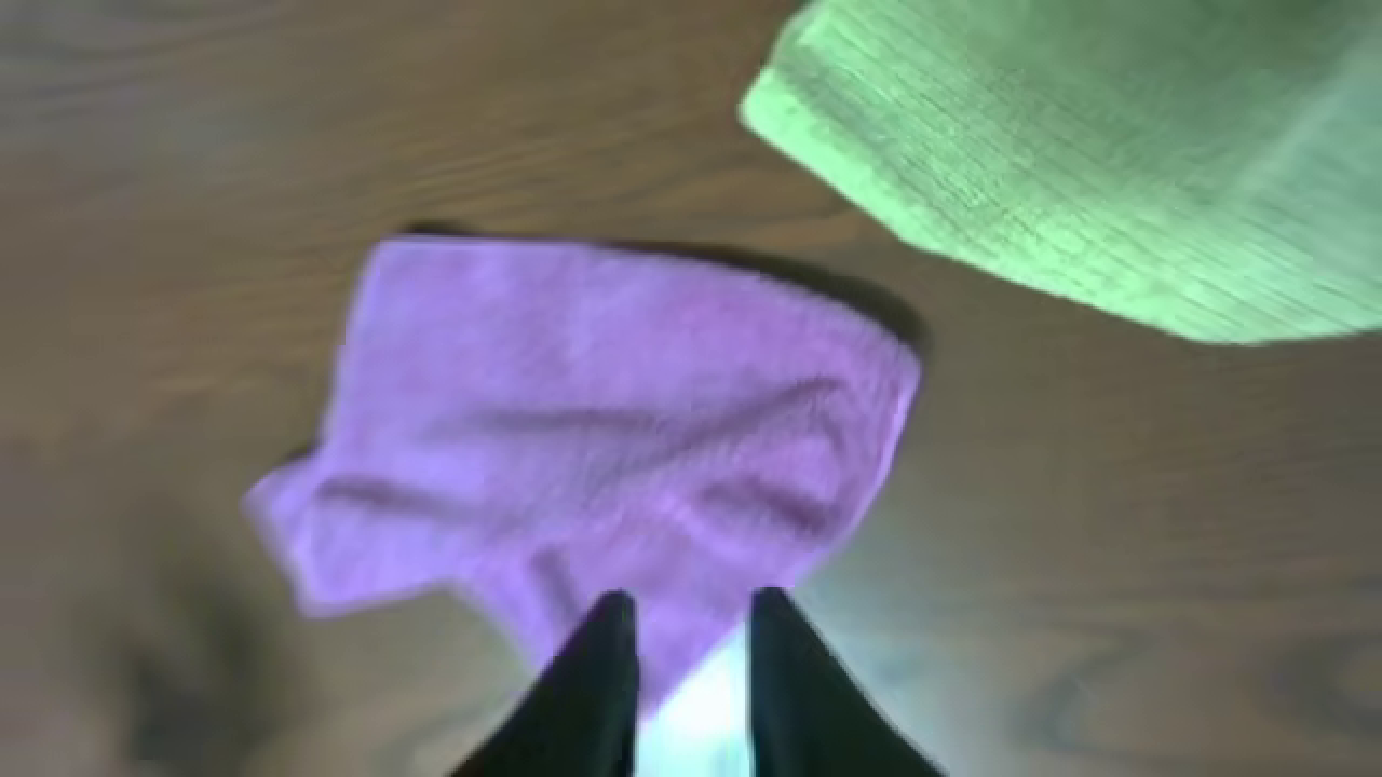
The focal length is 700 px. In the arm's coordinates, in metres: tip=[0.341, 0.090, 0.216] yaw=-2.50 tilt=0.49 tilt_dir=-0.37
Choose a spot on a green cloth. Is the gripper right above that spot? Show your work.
Green cloth: at (1115, 147)
Where the gripper would land: (824, 456)
Error right in the image ~ 0.104 m
Error up in the image ~ 0.117 m
Image right, in the arm's axes = (cos(yaw), sin(yaw)) = (cos(-2.50), sin(-2.50)) = (-0.801, -0.598)
Image up, in the arm's axes = (-sin(yaw), cos(yaw)) = (0.598, -0.801)
Move = error right * image right + error up * image up = 0.104 * (-0.801, -0.598) + 0.117 * (0.598, -0.801) = (-0.013, -0.156) m
Goal = tip + move = (0.341, 0.090) + (-0.013, -0.156) = (0.328, -0.066) m
Length of the move = sqrt((-0.013)**2 + (-0.156)**2) = 0.157 m
Lined up (within 0.02 m)? 0.157 >= 0.02, so no
